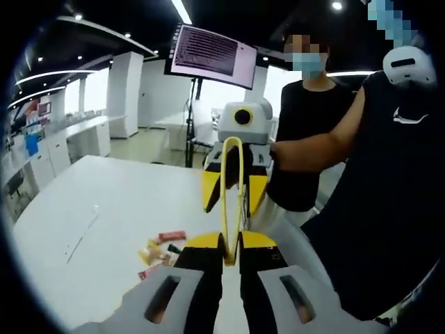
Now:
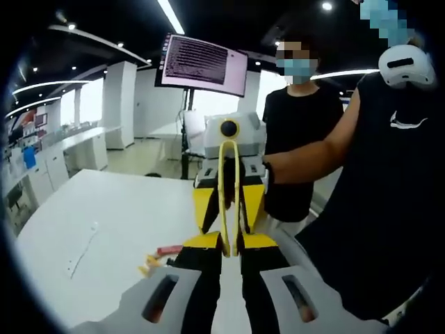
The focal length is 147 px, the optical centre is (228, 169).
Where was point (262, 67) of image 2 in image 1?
[270, 62]
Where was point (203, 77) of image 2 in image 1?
[212, 68]
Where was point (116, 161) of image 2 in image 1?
[119, 149]
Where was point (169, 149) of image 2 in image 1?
[173, 139]
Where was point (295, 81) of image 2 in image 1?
[304, 76]
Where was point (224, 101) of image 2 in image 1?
[231, 93]
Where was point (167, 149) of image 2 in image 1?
[171, 139]
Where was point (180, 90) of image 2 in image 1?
[188, 79]
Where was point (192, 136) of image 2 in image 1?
[199, 125]
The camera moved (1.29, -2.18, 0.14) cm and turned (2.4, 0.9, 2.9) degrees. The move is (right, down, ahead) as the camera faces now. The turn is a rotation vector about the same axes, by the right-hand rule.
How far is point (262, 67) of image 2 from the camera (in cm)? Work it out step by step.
In image 1: (270, 62)
Lens distortion: too large to triangulate
Depth by eye: about 377.3 cm
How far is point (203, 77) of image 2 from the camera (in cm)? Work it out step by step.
In image 1: (212, 68)
Lens distortion: too large to triangulate
Depth by eye: about 73.3 cm
